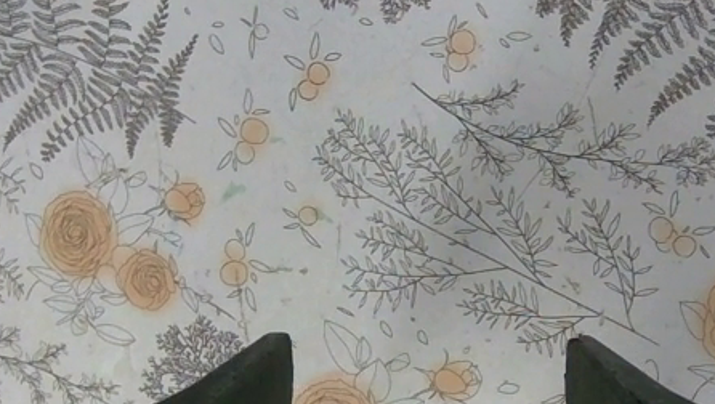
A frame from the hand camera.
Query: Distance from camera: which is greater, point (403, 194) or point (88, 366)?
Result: point (88, 366)
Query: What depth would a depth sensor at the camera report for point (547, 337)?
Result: 26.2 cm
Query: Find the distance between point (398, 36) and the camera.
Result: 28.5 cm
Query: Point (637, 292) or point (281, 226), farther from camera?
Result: point (281, 226)
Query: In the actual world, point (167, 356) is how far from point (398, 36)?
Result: 17.1 cm
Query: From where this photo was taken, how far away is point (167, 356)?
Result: 31.3 cm
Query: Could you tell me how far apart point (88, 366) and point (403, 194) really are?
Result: 16.7 cm
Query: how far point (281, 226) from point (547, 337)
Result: 11.9 cm
